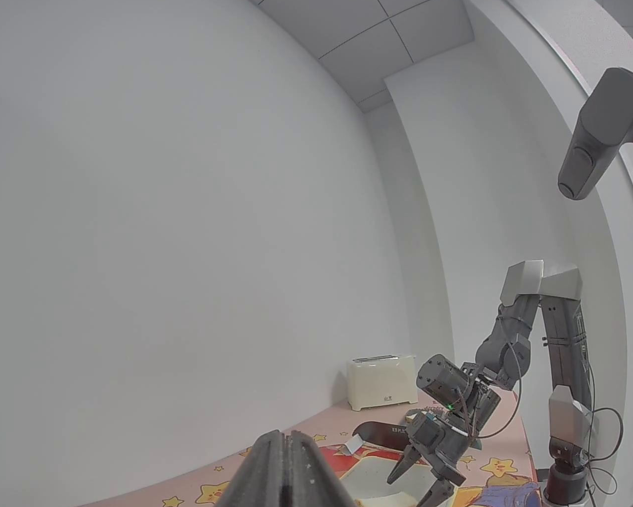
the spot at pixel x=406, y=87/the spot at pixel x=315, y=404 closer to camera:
the spot at pixel x=315, y=404
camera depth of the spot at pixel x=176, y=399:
409 millimetres
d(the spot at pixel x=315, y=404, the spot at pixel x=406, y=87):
2408 millimetres
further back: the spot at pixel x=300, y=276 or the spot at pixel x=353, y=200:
the spot at pixel x=353, y=200
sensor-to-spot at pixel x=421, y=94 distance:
1958 millimetres
